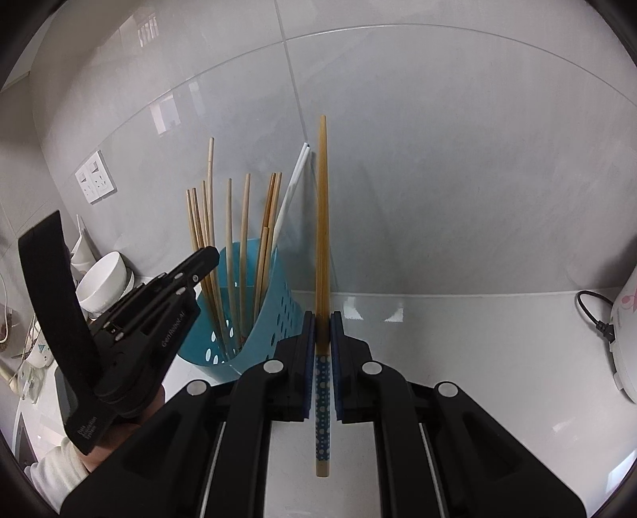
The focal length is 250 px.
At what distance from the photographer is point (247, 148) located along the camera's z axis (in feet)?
0.798

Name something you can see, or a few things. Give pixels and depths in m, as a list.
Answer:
- blue-dotted chopstick (321, 223): 0.140 m

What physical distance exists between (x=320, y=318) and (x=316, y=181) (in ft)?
0.576

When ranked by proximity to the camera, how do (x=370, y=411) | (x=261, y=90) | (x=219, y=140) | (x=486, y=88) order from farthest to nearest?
(x=219, y=140) → (x=261, y=90) → (x=486, y=88) → (x=370, y=411)

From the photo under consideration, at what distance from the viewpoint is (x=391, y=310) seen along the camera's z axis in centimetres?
33.2

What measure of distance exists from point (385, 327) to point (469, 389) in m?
0.141

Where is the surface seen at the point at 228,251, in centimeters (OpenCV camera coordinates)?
(-10.6, -0.9, 25.9)

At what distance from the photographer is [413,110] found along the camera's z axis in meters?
0.183

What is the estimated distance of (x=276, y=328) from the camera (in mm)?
244

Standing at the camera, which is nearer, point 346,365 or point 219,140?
point 346,365

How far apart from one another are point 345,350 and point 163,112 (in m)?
0.331

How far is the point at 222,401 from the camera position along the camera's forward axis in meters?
0.067

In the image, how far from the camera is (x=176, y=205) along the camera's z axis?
0.323 m

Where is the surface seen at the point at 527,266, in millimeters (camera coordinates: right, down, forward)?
(285, 10, 257)

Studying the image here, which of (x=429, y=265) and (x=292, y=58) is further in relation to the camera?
(x=429, y=265)

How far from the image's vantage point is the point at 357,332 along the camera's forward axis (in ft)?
1.042

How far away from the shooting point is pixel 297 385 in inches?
2.95

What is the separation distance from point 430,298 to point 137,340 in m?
0.347
